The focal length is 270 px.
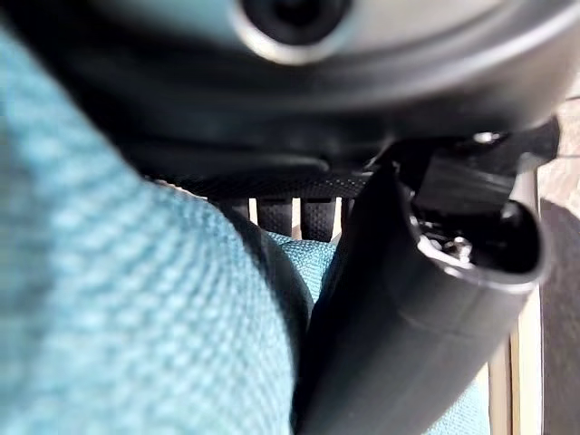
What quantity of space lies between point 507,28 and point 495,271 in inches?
1.62

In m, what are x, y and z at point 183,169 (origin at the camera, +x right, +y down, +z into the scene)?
(-0.029, -0.014, 0.066)

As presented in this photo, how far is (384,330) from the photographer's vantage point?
61 millimetres

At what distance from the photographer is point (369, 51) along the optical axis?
4.5 cm

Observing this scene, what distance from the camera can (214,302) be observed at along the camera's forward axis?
5.8 centimetres

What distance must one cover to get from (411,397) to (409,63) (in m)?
0.071

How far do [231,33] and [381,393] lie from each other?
0.262ft

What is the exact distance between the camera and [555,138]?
64mm

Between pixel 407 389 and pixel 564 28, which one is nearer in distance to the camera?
pixel 564 28

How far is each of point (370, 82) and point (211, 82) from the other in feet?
0.090

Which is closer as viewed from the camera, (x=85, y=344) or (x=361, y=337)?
(x=85, y=344)

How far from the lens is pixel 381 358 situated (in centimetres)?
6.3

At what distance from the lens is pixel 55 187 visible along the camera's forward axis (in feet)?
0.146

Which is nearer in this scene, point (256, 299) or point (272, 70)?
point (272, 70)

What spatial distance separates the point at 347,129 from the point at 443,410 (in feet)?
0.238

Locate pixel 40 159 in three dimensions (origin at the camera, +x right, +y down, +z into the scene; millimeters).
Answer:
(-43, -11, 44)

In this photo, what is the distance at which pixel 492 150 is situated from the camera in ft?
0.200

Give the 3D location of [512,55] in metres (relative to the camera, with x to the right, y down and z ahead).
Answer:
(0.033, -0.028, 0.044)

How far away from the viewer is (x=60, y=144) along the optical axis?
46 millimetres

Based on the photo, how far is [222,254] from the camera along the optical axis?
64mm
